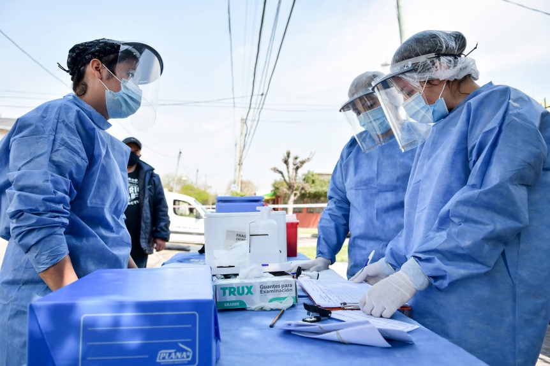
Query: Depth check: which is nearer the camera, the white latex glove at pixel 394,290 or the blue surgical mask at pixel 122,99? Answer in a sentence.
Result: Between the blue surgical mask at pixel 122,99 and the white latex glove at pixel 394,290, the nearer to the camera turns out to be the white latex glove.
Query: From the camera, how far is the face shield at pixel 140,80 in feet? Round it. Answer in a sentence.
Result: Seen from the camera, the face shield at pixel 140,80 lies at a depth of 4 ft.
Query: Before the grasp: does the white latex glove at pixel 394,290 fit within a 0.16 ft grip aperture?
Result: No
